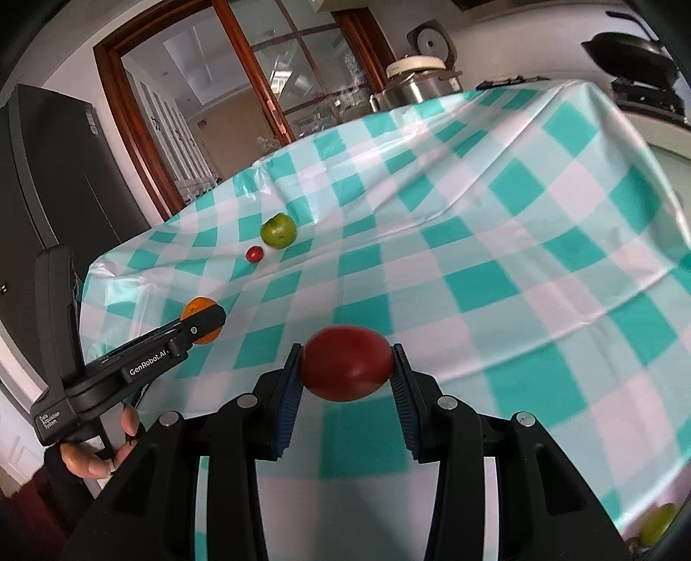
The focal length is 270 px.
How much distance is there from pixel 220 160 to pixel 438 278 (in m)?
4.708

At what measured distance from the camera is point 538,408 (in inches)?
4.49

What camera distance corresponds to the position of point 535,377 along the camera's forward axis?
0.425 feet

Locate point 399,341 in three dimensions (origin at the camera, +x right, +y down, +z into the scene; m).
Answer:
(0.042, 0.042, 0.204)

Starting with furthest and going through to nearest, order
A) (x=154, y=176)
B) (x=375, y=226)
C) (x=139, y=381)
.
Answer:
(x=154, y=176)
(x=375, y=226)
(x=139, y=381)

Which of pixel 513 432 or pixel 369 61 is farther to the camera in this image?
pixel 369 61

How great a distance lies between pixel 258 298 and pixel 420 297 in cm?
22.6

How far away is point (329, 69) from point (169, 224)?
4.479 ft

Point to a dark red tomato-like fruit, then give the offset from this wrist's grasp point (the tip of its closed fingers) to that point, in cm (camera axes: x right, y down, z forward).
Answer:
(348, 364), offset (0.0, -0.6, -2.6)

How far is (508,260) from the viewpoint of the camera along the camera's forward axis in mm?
223

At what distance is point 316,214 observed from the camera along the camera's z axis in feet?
1.652

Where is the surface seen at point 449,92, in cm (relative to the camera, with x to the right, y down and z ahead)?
(42.3, -80.3, 81.5)

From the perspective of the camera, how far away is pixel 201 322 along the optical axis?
17.9 cm

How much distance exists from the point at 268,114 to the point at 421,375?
1542 mm

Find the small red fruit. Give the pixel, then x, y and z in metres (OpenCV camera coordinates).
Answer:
[255, 253], at (-0.170, -0.062, 0.474)

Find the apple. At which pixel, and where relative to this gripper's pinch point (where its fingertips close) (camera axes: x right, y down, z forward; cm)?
(279, 231), offset (-12.0, -13.5, 32.5)

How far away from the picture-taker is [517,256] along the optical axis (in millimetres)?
221

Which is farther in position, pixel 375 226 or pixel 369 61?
pixel 369 61

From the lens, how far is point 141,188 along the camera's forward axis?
3.218ft

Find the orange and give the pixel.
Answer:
[198,312]

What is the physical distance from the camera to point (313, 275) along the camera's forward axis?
34.8 centimetres
